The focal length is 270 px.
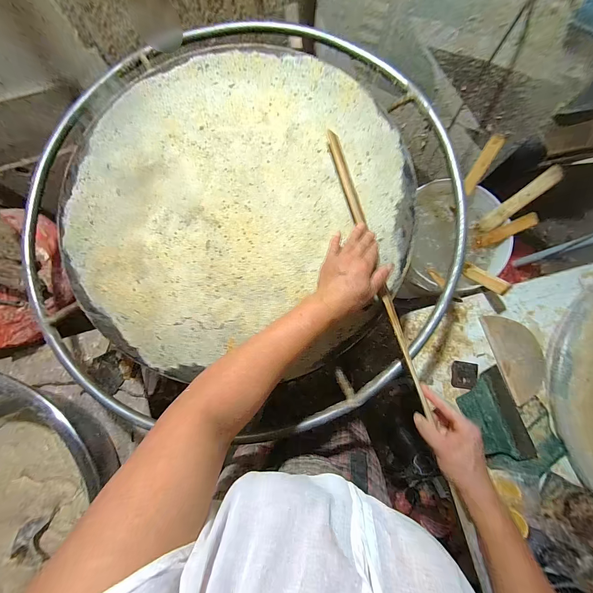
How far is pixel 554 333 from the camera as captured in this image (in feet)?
2.083

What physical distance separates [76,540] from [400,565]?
0.243 metres

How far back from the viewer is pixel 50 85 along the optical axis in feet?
2.379

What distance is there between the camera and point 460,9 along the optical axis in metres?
0.540

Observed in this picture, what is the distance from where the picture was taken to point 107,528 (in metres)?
0.171

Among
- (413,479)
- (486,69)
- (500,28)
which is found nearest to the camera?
(500,28)

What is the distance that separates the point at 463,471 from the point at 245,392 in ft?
1.013

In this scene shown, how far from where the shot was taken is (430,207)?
72.4 centimetres

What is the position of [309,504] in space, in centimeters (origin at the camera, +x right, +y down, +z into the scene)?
(1.2, 18.9, 24.4)

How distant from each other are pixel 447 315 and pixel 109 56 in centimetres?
103.0

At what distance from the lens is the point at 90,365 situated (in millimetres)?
650

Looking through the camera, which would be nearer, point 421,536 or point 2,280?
point 421,536

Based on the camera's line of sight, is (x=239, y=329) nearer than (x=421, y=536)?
No

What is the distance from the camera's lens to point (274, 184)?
1.589 feet

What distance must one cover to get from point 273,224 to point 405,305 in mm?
656

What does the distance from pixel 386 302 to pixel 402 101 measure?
409mm

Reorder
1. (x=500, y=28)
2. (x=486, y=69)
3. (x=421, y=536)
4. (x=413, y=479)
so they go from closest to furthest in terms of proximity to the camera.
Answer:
(x=421, y=536) < (x=500, y=28) < (x=486, y=69) < (x=413, y=479)

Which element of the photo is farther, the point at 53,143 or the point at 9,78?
the point at 9,78

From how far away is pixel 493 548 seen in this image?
314mm

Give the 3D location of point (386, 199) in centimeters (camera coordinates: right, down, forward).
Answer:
(16.2, -17.3, 48.1)

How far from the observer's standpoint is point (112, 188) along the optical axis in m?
0.490

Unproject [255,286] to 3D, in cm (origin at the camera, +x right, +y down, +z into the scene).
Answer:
(-7.1, -1.7, 46.2)

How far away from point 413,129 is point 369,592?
972 millimetres
